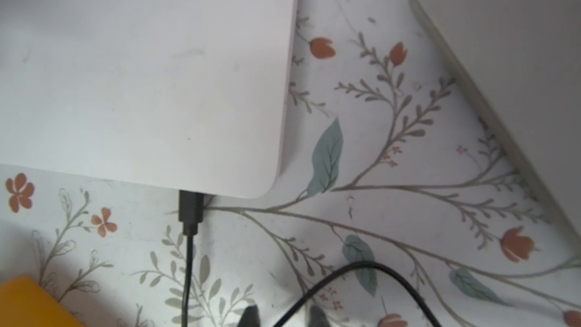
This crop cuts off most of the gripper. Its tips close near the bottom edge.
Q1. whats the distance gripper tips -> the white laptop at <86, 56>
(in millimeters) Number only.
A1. 119

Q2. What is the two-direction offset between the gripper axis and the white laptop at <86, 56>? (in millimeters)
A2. left 76 and up 77

